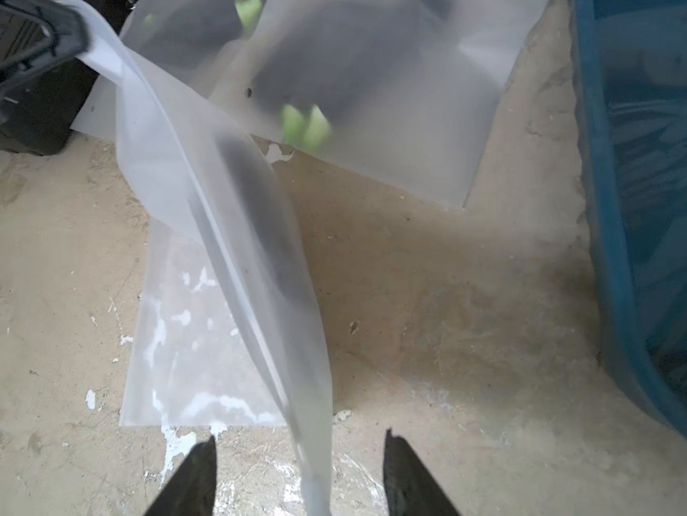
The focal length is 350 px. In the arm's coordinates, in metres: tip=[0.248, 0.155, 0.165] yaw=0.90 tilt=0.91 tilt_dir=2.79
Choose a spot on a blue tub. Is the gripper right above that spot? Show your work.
Blue tub: pixel (686, 21)
Spot straight below the gripper: (386, 434)
Offset right in the picture ≈ 0.216 m
Offset up in the picture ≈ 0.234 m
Picture right, in the arm's axes = (cos(yaw), sin(yaw)) = (cos(0.90), sin(0.90)) = (0.622, 0.783)
Picture up, in the arm's axes = (-sin(yaw), cos(yaw)) = (-0.783, 0.622)
Move = offset right * picture right + offset up * picture up = 0.216 * (0.622, 0.783) + 0.234 * (-0.783, 0.622) = (-0.049, 0.315) m
Goal = tip + move = (0.248, 0.155) + (-0.049, 0.315) = (0.199, 0.470) m
Distance to move = sqrt((-0.049)^2 + 0.315^2) = 0.319 m
Lined up (within 0.02 m)? 0.319 >= 0.02, so no
